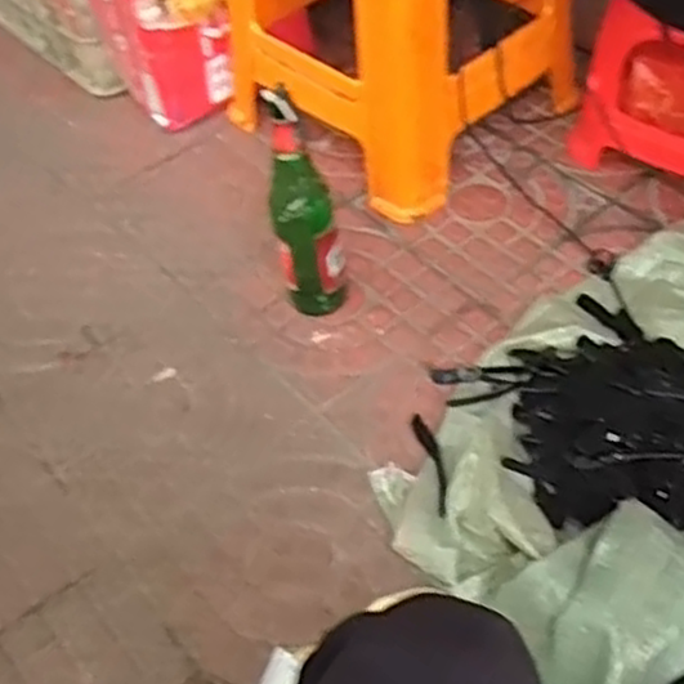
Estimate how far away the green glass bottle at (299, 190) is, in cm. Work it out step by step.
Endpoints: (277, 90), (322, 317)
Physical size: about 25.1 cm
Apparent size = sqrt((322 - 277)^2 + (317 - 90)^2) = 231 px
Focal length: about 930 px
Depth = focal length * physical size / apparent size = 930 * 25.1 / 231 = 101.1 cm
